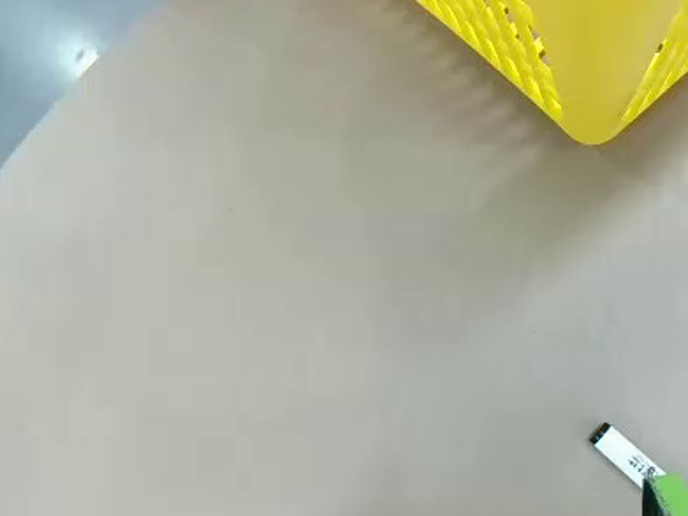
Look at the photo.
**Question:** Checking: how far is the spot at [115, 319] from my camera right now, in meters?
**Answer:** Roughly 0.298 m from the viewpoint.

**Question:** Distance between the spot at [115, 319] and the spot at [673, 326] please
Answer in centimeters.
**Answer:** 25.0 cm

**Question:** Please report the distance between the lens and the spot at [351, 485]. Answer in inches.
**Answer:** It's about 9.7 in away.

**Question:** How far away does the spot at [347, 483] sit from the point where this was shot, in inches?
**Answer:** Approximately 9.7 in.

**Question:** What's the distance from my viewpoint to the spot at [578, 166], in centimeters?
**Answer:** 24.4 cm or so.

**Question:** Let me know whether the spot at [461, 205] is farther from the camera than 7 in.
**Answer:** Yes.

